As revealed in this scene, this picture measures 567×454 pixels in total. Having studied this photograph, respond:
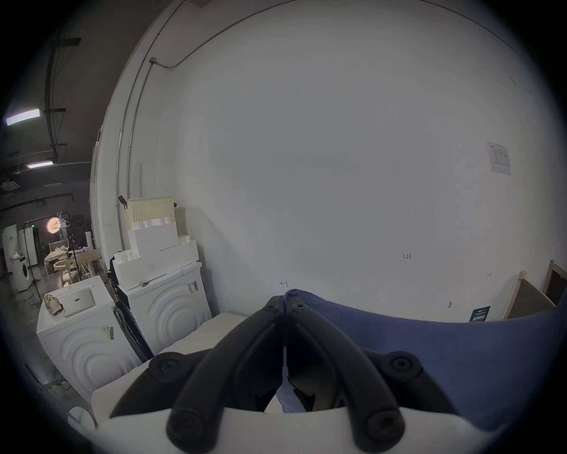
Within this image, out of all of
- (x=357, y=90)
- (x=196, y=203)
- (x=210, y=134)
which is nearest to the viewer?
(x=357, y=90)

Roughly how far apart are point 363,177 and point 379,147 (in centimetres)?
16.6

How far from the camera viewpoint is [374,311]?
28.90 inches

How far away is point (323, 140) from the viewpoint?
0.732 meters

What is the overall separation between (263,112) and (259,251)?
0.833 metres

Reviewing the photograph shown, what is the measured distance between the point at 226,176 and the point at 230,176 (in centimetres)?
3.1

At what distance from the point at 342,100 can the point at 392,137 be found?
0.305 meters

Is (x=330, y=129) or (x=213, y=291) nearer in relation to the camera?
(x=330, y=129)

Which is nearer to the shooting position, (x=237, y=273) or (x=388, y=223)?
(x=388, y=223)

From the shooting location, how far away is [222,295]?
120.3cm

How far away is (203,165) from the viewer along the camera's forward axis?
1.087 metres

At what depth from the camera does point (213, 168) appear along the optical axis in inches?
41.18

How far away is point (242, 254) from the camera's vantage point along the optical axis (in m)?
1.043

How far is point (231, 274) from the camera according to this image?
1117 millimetres

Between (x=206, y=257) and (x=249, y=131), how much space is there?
95.7cm

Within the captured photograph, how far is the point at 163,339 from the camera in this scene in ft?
2.309

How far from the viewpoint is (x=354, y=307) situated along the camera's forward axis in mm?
780

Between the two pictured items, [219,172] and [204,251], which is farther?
[204,251]

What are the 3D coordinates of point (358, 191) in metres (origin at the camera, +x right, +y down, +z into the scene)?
(0.339, -0.167, 0.709)

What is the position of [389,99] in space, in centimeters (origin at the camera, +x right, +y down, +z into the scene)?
(51.3, -62.4, 54.7)

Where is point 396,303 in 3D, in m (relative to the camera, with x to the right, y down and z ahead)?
(0.581, 0.389, 0.681)

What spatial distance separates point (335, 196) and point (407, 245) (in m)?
0.417

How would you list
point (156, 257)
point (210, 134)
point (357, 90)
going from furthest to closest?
point (210, 134)
point (156, 257)
point (357, 90)
